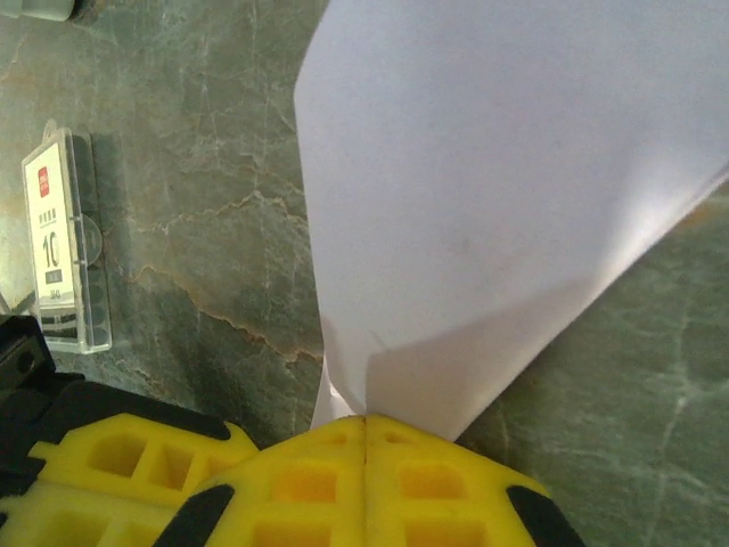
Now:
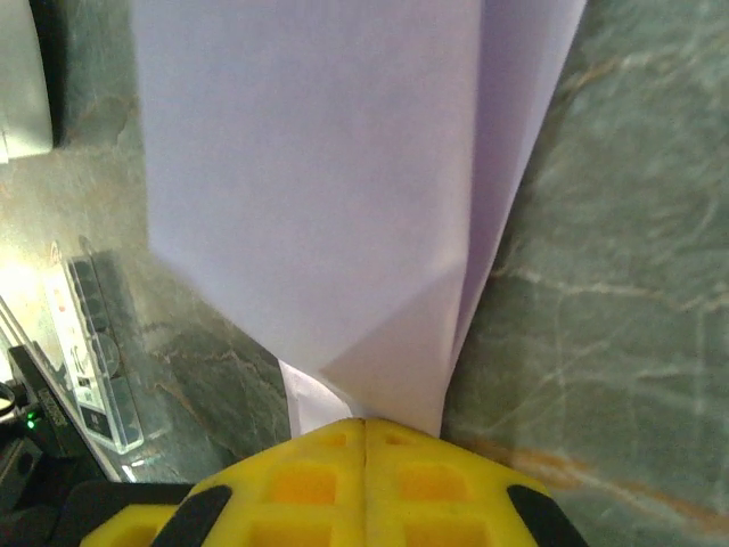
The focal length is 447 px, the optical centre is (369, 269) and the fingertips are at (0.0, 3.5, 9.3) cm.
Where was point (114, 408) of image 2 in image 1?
[86, 302]
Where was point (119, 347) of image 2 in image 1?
[103, 234]
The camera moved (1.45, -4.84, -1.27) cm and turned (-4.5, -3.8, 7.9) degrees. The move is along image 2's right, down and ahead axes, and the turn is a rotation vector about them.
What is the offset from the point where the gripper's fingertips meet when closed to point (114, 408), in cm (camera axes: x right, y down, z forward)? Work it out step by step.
In image 1: (86, 302)
Lens distortion: small
Corrected for the turn = (86, 302) rotated by (4.5, 3.8, -7.9) degrees = (132, 301)
Disparity in y = 301 - 408 = -107 px
Pixels from centre = 301 - 269 = 32 px
Depth = (focal length * move down - pixels from centre * move ahead) / disparity = (447 * (-4.84) - 32 * (-1.27)) / (-107) = (-2163.48 - (-40.64)) / (-107) = -2122.84 / (-107) = 19.8 cm
Right of the camera = (x - centre x) * depth / focal length = (114 - 369) * 19.8 / 447 = -11.3 cm
Down from the camera = (y - centre y) * depth / focal length = (408 - 269) * 19.8 / 447 = 6.2 cm
From the fingertips = (right, down, depth) - fingertips = (-11.3, 6.2, 19.8) - (0.0, 3.5, 9.3) = (-11.3, 2.7, 10.5) cm
Would the fingertips close on that exact spot? no
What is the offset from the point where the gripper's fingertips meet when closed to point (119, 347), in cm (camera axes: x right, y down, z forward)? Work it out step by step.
In image 1: (103, 234)
Lens distortion: small
Corrected for the turn = (103, 234) rotated by (4.5, 3.8, -7.9) degrees = (136, 234)
Disparity in y = 234 - 347 = -113 px
Pixels from centre = 234 - 269 = -35 px
Depth = (focal length * move down - pixels from centre * move ahead) / disparity = (447 * (-4.84) - (-35) * (-1.27)) / (-113) = (-2163.48 - 44.45) / (-113) = -2207.93 / (-113) = 19.5 cm
Right of the camera = (x - centre x) * depth / focal length = (119 - 369) * 19.5 / 447 = -10.9 cm
Down from the camera = (y - centre y) * depth / focal length = (347 - 269) * 19.5 / 447 = 3.4 cm
From the fingertips = (right, down, depth) - fingertips = (-10.9, 3.4, 19.5) - (0.0, 3.5, 9.3) = (-10.9, -0.1, 10.2) cm
Would the fingertips close on that exact spot? no
